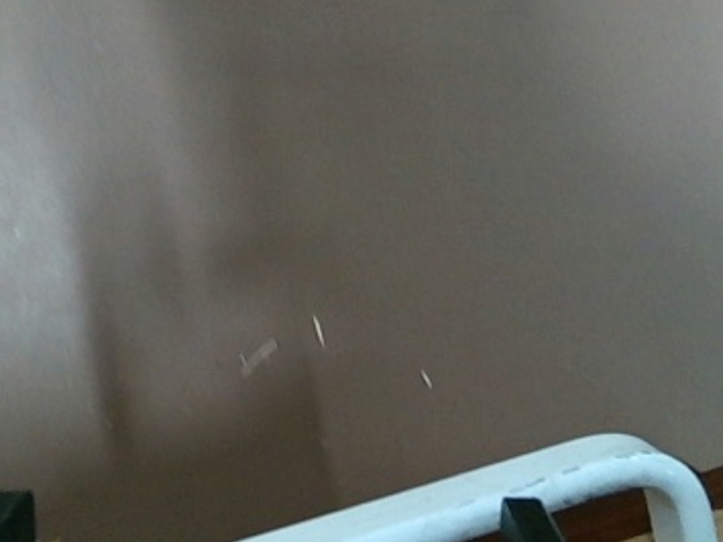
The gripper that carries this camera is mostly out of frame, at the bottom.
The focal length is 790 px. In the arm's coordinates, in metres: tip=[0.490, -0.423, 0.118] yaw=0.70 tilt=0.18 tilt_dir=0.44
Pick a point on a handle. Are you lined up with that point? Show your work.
Handle: at (396, 536)
Where the gripper would land: (270, 517)
Gap right in the image ≈ 0.025 m
Gap up in the image ≈ -0.001 m
Image right, in the arm's axes = (cos(yaw), sin(yaw)) = (cos(0.70), sin(0.70)) = (0.765, 0.644)
Image up, in the arm's axes = (-sin(yaw), cos(yaw)) = (-0.644, 0.765)
Move = gap right × image right + gap up × image up = 0.025 × (0.765, 0.644) + (-0.001) × (-0.644, 0.765) = (0.020, 0.015) m
Goal = tip + move = (0.490, -0.423) + (0.020, 0.015) = (0.510, -0.408) m
Distance to move = √(0.020² + 0.015²) = 0.025 m
Lined up (within 0.02 m)? 0.025 ≥ 0.02, so no
